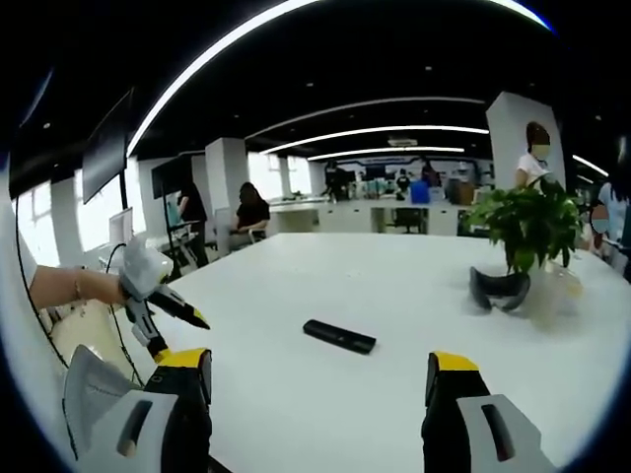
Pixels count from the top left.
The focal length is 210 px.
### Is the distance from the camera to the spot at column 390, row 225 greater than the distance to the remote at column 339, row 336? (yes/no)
yes

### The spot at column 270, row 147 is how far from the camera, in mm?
4238mm

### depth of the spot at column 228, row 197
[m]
3.282m

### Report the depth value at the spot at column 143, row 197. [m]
2.605m

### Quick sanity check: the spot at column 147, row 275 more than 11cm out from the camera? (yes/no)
yes

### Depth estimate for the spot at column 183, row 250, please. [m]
1.979m

